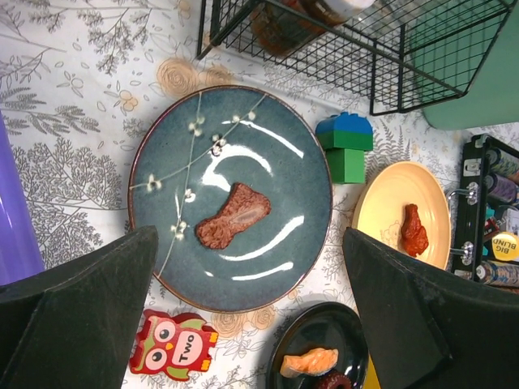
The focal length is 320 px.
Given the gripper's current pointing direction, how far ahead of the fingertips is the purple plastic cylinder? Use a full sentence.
Depth-wise, along the approach, the purple plastic cylinder lies in front of the fingers by 0.021 metres.
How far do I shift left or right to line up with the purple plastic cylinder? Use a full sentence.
The lateral offset of the purple plastic cylinder from the gripper fingertips is 0.155 metres to the left.
